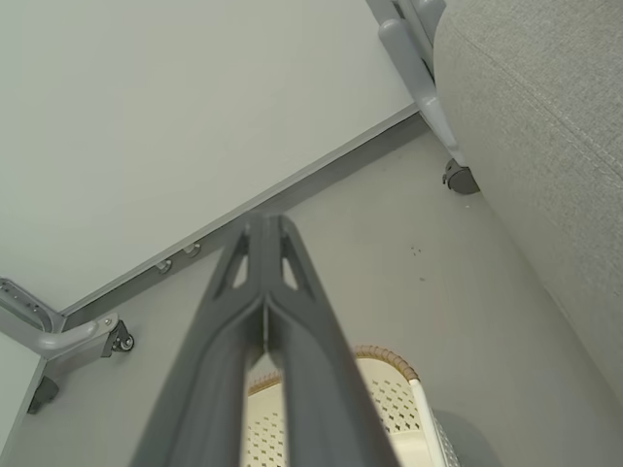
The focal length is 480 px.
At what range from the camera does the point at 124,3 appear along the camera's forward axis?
0.677m

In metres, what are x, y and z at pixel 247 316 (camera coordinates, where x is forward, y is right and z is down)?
(0.079, -0.011, 0.014)

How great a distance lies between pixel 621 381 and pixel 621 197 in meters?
0.134

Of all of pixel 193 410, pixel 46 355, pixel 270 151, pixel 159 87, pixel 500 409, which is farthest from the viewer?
pixel 46 355

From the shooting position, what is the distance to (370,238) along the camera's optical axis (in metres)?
0.806

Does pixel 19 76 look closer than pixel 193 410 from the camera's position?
No

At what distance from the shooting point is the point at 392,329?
677mm

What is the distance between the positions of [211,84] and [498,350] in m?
0.574

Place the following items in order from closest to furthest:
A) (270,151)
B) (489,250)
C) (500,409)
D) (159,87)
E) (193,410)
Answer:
(193,410) → (500,409) → (489,250) → (159,87) → (270,151)

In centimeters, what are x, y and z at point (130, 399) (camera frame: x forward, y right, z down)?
(87.3, -33.4, 30.9)

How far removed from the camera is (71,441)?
89.1 centimetres

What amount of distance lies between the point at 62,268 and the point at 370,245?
0.672 meters

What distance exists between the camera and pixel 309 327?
0.077 m

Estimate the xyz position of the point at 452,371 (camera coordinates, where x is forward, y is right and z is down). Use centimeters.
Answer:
(59.9, 16.2, 16.0)

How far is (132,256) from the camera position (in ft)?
3.278

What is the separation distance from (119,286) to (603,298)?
1.046 meters

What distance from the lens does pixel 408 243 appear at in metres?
0.754

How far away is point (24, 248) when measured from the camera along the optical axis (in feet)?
3.108

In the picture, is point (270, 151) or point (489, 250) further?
point (270, 151)

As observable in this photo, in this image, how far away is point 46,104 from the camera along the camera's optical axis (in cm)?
75.9

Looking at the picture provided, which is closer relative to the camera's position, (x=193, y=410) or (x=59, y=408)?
(x=193, y=410)

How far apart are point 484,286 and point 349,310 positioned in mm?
191

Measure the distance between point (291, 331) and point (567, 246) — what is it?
287 mm
